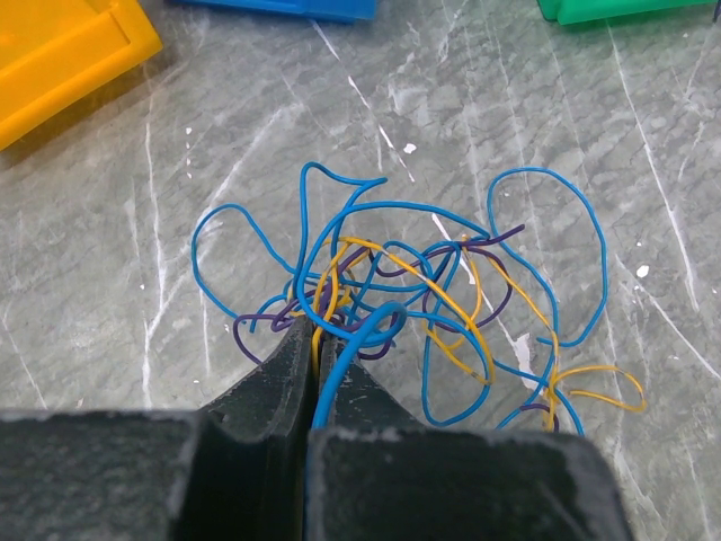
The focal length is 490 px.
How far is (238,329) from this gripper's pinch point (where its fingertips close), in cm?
10.6

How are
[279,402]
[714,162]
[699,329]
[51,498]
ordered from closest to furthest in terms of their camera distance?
[51,498]
[279,402]
[699,329]
[714,162]

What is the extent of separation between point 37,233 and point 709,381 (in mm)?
355

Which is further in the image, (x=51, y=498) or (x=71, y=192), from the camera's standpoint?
(x=71, y=192)

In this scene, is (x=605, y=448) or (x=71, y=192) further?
(x=71, y=192)

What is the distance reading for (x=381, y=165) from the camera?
276 millimetres

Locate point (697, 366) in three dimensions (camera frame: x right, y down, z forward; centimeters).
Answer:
(17.0, 4.8, 24.8)

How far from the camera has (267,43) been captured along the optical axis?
30.1 centimetres

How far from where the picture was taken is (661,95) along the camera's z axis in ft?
0.992

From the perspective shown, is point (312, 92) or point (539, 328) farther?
point (312, 92)

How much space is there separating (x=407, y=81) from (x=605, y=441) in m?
0.224

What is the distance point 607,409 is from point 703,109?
19.7 centimetres

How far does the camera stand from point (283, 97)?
0.946 ft

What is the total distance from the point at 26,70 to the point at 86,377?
15.5cm

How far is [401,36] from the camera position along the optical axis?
0.307m

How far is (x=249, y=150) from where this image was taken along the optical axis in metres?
0.276

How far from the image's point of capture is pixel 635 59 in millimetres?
311

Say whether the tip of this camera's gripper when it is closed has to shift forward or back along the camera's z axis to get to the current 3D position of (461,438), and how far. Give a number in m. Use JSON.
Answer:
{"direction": "back", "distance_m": 0.115}

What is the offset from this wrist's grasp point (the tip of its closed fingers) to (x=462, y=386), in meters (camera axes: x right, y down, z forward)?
(0.061, 0.038, 0.090)

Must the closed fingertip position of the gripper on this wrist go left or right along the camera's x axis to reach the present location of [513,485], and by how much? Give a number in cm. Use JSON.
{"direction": "right", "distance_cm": 2.1}

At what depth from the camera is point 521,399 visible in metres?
0.238

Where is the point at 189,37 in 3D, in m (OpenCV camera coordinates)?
(-0.107, -0.146, 0.300)

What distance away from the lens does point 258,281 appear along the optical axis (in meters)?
0.251

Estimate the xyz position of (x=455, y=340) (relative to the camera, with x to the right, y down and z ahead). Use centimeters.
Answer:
(4.8, 3.5, 24.6)

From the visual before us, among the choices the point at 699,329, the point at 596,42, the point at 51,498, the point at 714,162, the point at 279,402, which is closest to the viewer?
the point at 51,498

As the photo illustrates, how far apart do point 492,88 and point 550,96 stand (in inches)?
1.38

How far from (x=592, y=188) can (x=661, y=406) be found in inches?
4.72
